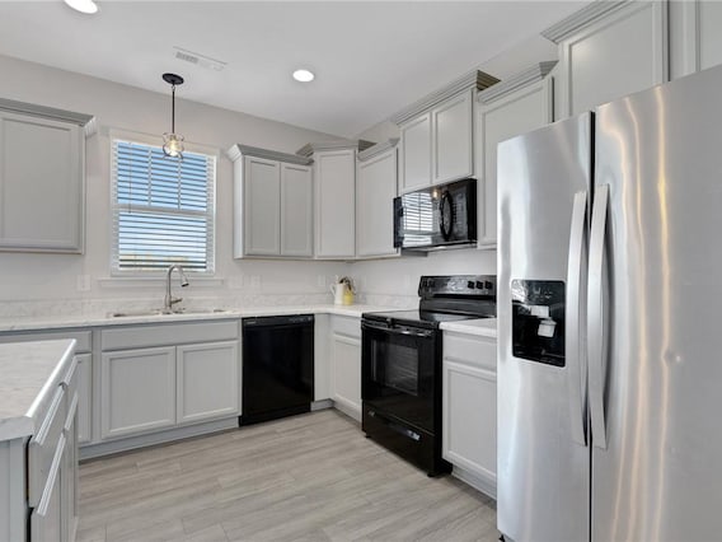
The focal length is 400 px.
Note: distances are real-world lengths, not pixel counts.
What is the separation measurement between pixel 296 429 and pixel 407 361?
121cm

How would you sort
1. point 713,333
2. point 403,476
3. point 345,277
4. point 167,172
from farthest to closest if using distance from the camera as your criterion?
point 345,277, point 167,172, point 403,476, point 713,333

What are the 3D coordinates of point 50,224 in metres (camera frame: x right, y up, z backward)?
(-2.15, 0.32, -2.77)

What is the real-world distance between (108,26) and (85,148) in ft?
3.19

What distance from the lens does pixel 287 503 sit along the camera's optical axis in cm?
217

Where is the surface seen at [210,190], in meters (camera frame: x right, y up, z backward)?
(-1.43, 0.77, -3.77)

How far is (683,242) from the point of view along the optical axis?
1166 mm

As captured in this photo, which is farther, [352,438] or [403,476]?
[352,438]

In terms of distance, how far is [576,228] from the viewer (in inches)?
55.0

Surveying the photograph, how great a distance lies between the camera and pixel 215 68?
306 cm

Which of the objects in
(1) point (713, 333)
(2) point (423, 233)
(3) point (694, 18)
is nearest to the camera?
(1) point (713, 333)

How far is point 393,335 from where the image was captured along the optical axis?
2730mm

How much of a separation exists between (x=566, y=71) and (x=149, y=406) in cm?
336

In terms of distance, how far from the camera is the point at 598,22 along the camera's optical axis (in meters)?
1.90

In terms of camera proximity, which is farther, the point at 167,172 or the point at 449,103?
the point at 167,172

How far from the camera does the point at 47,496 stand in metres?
0.93

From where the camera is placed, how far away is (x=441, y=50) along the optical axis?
2833 mm

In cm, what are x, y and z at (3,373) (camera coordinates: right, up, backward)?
(-95, -27, -106)

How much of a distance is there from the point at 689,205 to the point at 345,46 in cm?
240

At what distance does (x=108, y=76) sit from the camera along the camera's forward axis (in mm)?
3219

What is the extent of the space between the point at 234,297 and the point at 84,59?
219 cm

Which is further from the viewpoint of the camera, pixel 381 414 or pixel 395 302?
pixel 395 302

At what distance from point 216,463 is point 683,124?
9.68 ft
